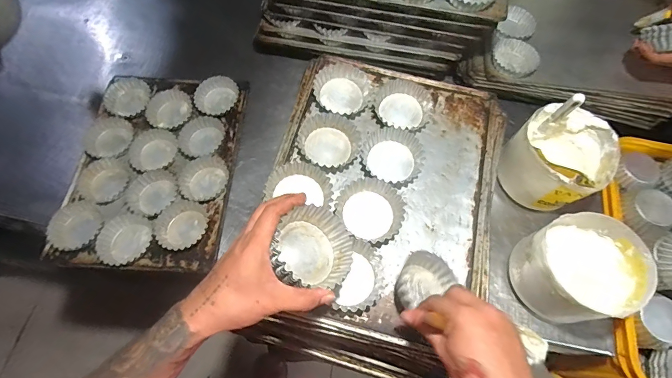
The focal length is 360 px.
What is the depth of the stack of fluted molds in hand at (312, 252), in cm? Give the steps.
Edge pixels: (311, 204), (311, 287)
Actual size ≈ 9.8 cm
Apparent size = 287 - 204 = 83 px
Depth = focal length · actual size / apparent size = 360 · 9.8 / 83 = 42.5 cm
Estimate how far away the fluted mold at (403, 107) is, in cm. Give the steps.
Edge pixels: (373, 104), (433, 104)
Actual size ≈ 10.4 cm
Apparent size = 433 - 373 = 60 px
Depth = focal length · actual size / apparent size = 360 · 10.4 / 60 = 62.4 cm
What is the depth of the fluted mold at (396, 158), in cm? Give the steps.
Edge pixels: (360, 156), (424, 156)
Actual size ≈ 10.4 cm
Apparent size = 424 - 360 = 64 px
Depth = focal length · actual size / apparent size = 360 · 10.4 / 64 = 58.5 cm
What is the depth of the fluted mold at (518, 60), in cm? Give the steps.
Edge pixels: (491, 57), (540, 57)
Actual size ≈ 10.8 cm
Apparent size = 540 - 491 = 49 px
Depth = focal length · actual size / apparent size = 360 · 10.8 / 49 = 79.3 cm
